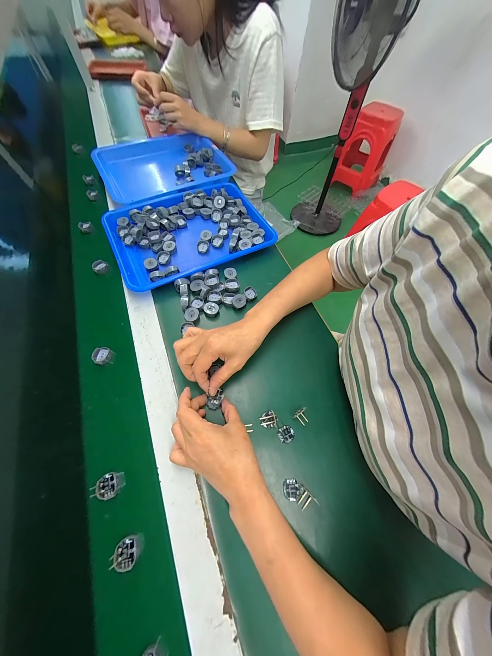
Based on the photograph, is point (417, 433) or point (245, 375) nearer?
point (417, 433)

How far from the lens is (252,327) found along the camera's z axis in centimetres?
30.6

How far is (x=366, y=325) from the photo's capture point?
288 mm

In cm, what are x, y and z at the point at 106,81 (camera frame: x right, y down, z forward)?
(-57.1, -101.1, 85.5)

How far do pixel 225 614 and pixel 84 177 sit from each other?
89.3 cm

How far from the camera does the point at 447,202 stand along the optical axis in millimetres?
197

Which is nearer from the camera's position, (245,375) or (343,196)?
(245,375)

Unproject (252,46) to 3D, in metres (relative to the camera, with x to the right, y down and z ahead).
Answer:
(0.016, -0.726, 0.537)

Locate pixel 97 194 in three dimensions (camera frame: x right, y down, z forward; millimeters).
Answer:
(-391, -350, 547)

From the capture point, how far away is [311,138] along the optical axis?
2.016m

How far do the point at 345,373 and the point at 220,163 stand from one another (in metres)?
0.645

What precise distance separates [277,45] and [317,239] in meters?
1.132

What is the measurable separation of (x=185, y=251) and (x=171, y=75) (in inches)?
29.42

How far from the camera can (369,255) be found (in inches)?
11.70

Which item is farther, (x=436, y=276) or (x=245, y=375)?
(x=245, y=375)

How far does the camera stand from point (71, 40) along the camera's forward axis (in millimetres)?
711

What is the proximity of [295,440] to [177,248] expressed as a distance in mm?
434

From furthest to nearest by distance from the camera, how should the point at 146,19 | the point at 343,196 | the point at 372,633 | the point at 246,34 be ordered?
the point at 343,196, the point at 146,19, the point at 246,34, the point at 372,633

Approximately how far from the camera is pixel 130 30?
102.2 centimetres

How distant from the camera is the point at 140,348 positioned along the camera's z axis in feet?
1.196

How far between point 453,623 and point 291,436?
18.8 centimetres

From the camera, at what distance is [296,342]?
0.382 metres

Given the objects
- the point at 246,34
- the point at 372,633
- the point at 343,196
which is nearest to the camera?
the point at 372,633
